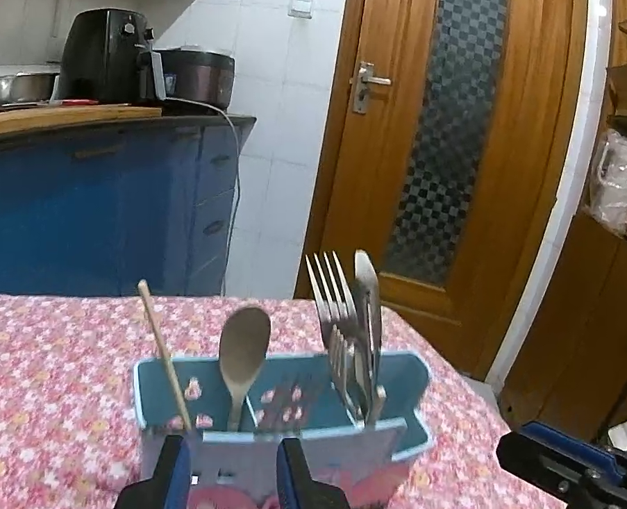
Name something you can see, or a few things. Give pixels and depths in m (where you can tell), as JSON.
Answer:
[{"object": "air fryer", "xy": [101, 55], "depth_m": 0.921}, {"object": "light blue utensil caddy", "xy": [356, 457], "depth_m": 0.222}, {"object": "wooden chopstick", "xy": [164, 357]}, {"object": "knife-like utensil", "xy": [369, 309], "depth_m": 0.271}, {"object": "table", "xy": [17, 434], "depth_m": 0.245}, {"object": "spoon", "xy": [241, 352], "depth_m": 0.229}]

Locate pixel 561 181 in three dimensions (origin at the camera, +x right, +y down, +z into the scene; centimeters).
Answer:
(92.4, -31.2, 138.8)

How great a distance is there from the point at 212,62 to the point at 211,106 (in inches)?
7.05

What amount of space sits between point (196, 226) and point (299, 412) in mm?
1066

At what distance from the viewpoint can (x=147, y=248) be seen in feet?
3.25

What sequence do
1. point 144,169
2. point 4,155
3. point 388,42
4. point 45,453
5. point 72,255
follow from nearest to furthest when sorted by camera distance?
point 45,453 → point 4,155 → point 72,255 → point 144,169 → point 388,42

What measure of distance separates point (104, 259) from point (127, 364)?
50.9 cm

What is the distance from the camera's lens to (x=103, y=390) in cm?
32.4

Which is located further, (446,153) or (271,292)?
(271,292)

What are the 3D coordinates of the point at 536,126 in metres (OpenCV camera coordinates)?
(0.809, -0.493, 1.349)

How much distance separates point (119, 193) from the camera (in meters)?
0.81

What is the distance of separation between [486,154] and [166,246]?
1.11 metres

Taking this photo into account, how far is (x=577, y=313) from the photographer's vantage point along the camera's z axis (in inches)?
45.62

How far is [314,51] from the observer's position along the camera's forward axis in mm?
1414

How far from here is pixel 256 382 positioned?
0.25m

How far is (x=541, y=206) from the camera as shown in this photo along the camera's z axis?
1.43 m

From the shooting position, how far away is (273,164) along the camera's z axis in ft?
5.11

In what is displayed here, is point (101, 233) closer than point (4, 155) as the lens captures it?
No
